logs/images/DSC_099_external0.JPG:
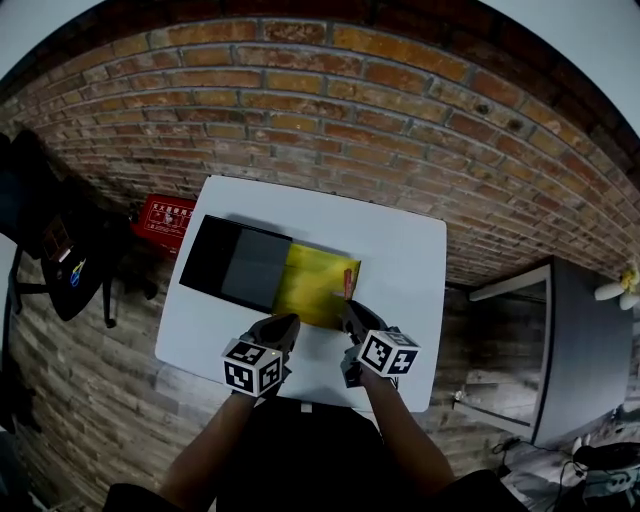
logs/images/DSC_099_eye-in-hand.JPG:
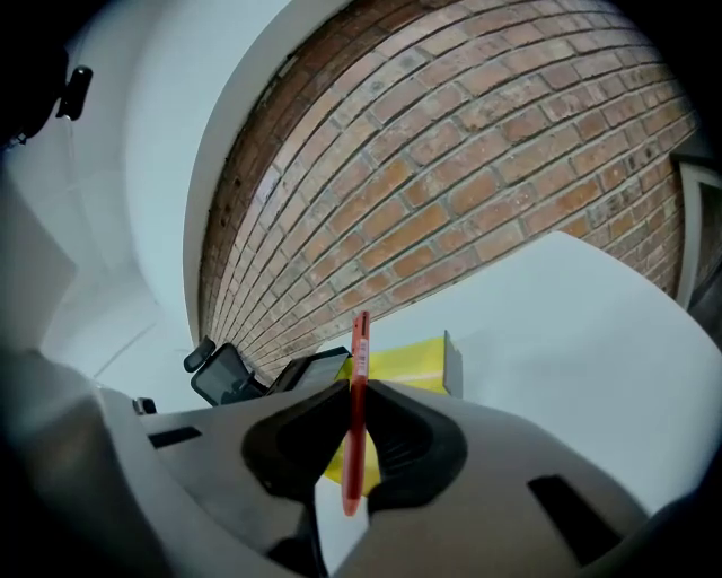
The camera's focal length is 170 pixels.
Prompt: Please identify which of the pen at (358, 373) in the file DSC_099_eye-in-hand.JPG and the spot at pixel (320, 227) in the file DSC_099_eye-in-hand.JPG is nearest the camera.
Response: The pen at (358, 373) in the file DSC_099_eye-in-hand.JPG

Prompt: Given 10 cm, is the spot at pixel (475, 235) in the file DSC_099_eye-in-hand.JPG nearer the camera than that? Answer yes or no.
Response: No

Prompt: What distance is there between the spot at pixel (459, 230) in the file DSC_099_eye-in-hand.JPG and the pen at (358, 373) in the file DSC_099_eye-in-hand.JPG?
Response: ~34.5 cm

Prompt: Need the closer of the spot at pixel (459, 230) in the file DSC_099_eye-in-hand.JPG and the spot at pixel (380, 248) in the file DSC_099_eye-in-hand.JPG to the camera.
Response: The spot at pixel (459, 230) in the file DSC_099_eye-in-hand.JPG

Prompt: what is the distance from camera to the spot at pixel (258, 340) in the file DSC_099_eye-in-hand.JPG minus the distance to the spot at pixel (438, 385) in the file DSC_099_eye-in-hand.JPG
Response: ~70.5 cm

